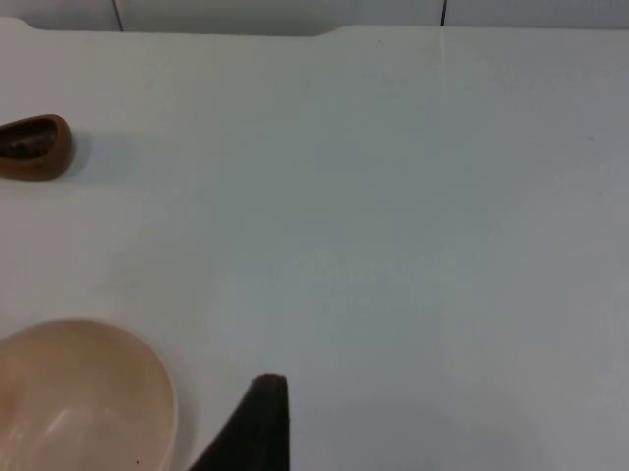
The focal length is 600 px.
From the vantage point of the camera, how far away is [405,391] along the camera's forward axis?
42.1 cm

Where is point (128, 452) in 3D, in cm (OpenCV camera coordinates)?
(-12.1, 13.2, 39.7)

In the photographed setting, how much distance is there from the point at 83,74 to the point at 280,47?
225mm

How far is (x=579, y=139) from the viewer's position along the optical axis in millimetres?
585

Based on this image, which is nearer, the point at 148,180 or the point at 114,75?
the point at 148,180

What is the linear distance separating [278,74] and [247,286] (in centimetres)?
29.5

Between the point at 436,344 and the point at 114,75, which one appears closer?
the point at 436,344

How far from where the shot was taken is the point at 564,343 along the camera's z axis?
442mm

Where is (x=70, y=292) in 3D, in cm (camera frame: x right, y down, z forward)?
(-19.5, 3.2, 48.4)

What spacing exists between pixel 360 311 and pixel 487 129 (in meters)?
0.257

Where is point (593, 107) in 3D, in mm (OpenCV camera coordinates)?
(285, -149, 617)

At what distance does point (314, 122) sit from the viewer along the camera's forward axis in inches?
24.19

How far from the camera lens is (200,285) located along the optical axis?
484mm

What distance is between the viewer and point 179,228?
0.525m

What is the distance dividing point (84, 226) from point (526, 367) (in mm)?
381

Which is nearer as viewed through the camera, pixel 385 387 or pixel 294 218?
pixel 385 387

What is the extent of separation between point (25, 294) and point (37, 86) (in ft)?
0.953

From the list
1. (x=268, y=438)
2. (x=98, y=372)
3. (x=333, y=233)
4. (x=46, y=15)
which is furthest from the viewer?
(x=46, y=15)

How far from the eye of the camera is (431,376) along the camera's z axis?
42.7 centimetres

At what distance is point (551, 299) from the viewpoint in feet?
1.530

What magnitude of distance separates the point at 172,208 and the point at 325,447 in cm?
26.0

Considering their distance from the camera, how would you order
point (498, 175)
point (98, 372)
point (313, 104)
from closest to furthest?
point (98, 372)
point (498, 175)
point (313, 104)

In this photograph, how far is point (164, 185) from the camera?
559 mm
